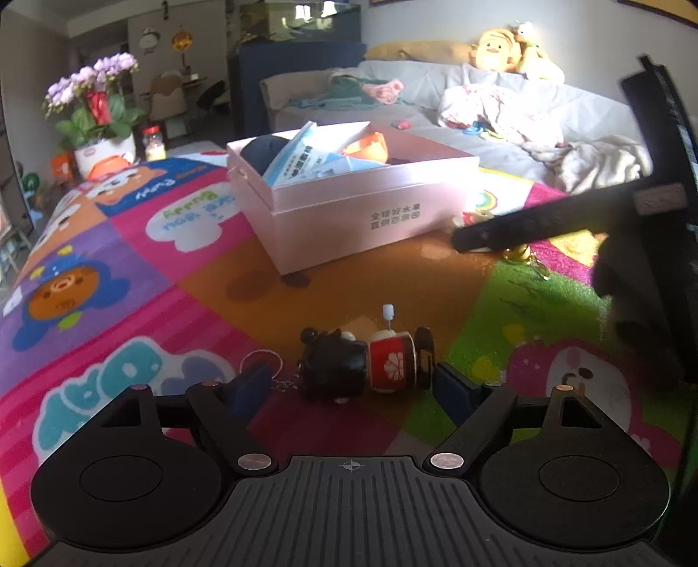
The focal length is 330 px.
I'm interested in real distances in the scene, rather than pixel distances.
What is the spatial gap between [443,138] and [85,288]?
1018mm

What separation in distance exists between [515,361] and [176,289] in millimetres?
241

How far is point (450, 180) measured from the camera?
0.26 m

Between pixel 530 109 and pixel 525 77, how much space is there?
243mm

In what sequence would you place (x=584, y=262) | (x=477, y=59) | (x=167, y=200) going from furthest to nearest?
(x=477, y=59)
(x=167, y=200)
(x=584, y=262)

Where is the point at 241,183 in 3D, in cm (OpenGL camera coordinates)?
(-10.1, 9.7, -28.2)

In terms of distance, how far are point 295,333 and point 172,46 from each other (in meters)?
5.78

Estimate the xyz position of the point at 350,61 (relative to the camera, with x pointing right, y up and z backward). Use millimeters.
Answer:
(4, 1648, -1968)

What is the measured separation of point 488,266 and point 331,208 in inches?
5.17

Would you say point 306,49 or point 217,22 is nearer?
point 306,49

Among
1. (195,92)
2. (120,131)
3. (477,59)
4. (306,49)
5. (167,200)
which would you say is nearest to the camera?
(167,200)

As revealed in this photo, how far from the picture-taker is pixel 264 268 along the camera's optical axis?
24.5cm

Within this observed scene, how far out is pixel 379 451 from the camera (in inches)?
5.19

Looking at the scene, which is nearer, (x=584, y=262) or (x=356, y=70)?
(x=584, y=262)

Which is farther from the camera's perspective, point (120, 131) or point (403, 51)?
point (403, 51)

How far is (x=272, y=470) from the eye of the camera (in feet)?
0.19

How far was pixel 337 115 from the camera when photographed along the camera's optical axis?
1.32m

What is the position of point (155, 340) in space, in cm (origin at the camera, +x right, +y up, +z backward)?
(-12.7, -3.4, -18.5)

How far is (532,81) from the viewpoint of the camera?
3.270 feet

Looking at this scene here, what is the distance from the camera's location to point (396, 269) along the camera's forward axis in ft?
0.80

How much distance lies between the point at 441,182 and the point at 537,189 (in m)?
0.21

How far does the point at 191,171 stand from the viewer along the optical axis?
16.80 inches

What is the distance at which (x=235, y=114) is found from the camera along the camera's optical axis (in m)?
2.10
